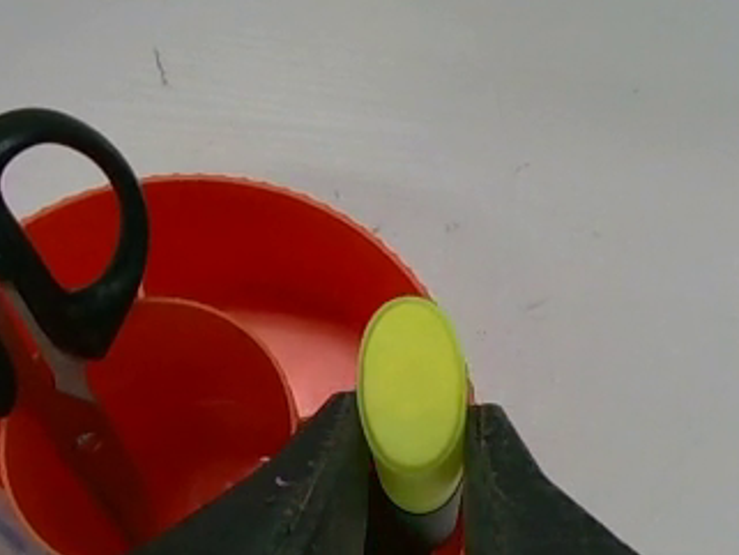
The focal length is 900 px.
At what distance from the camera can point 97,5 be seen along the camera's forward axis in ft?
1.237

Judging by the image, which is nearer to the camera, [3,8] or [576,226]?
[576,226]

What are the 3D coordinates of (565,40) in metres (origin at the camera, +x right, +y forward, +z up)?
(0.082, 0.374, 0.099)

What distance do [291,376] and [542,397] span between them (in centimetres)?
8.9

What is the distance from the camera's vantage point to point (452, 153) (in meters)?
0.354

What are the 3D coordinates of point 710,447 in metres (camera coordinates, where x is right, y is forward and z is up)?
(0.122, 0.311, -0.061)

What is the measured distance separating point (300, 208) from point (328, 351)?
0.075m

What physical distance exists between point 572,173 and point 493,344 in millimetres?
78

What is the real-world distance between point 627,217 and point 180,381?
0.622 ft

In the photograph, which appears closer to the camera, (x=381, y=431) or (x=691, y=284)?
(x=381, y=431)

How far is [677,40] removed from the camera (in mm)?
375

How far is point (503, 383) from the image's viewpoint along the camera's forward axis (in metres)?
0.320

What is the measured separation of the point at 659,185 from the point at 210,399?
0.200 metres

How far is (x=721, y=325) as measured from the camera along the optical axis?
328 millimetres

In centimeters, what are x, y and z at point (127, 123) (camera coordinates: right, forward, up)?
(-9.2, 35.7, 5.9)

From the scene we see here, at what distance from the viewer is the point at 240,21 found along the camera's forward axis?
1.231ft

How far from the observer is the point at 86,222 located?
25.2cm

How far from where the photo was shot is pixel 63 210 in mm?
246

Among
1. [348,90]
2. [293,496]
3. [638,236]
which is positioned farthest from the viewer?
[348,90]

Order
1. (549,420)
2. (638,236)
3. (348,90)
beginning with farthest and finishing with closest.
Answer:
(348,90) → (638,236) → (549,420)

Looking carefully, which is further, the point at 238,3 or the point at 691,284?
the point at 238,3

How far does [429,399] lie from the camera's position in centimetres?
13.4

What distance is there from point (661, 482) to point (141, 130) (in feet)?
0.769
